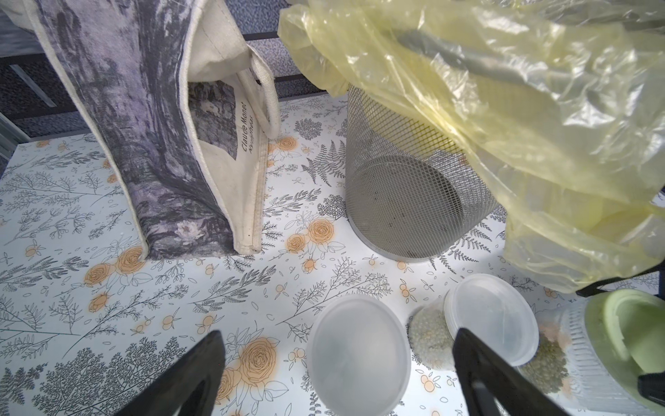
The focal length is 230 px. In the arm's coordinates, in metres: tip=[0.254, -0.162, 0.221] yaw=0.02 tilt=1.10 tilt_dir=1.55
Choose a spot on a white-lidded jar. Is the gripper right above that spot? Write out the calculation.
White-lidded jar: at (359, 353)
Spot straight below the gripper: (332, 349)
Gap right in the picture ≈ 0.014 m
Gap up in the picture ≈ -0.002 m
Picture right, in the arm's axes = (cos(yaw), sin(yaw)) = (cos(0.02), sin(0.02)) = (1.000, 0.020)
Picture up, in the arm's axes = (-sin(yaw), cos(yaw)) = (-0.020, 1.000)
Move = gap right × picture right + gap up × picture up = 0.014 × (1.000, 0.020) + (-0.002) × (-0.020, 1.000) = (0.014, -0.002) m
Target = tip + move = (0.254, -0.162) + (0.014, -0.002) = (0.268, -0.164) m
Length of the move = √(0.014² + (-0.002)²) = 0.014 m
Lined up (within 0.02 m)? 0.014 < 0.02, so yes
